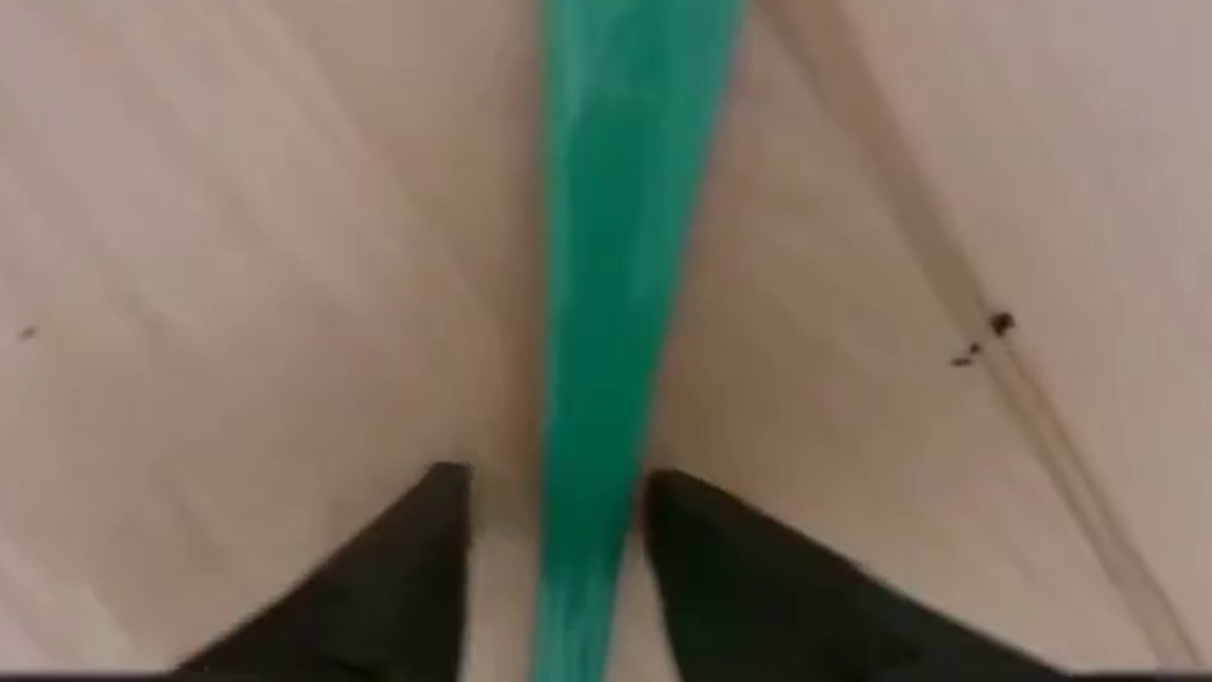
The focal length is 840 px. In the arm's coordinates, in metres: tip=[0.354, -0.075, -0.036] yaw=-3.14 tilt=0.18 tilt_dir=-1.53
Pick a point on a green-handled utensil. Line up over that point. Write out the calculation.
Green-handled utensil: at (611, 269)
Where the gripper would land: (577, 499)
Gap right in the picture ≈ 0.000 m
Gap up in the picture ≈ 0.032 m
Picture right, in the arm's axes = (cos(yaw), sin(yaw)) = (cos(-3.14), sin(-3.14)) = (-1.000, -0.002)
Picture up, in the arm's axes = (-sin(yaw), cos(yaw)) = (0.002, -1.000)
Move = gap right * picture right + gap up * picture up = 0.000 * (-1.000, -0.002) + 0.032 * (0.002, -1.000) = (0.000, -0.032) m
Target = tip + move = (0.354, -0.075) + (0.000, -0.032) = (0.354, -0.107) m
Distance to move = sqrt(0.000^2 + (-0.032)^2) = 0.032 m
Lined up before the move (within 0.02 m)? 0.032 >= 0.02, so no
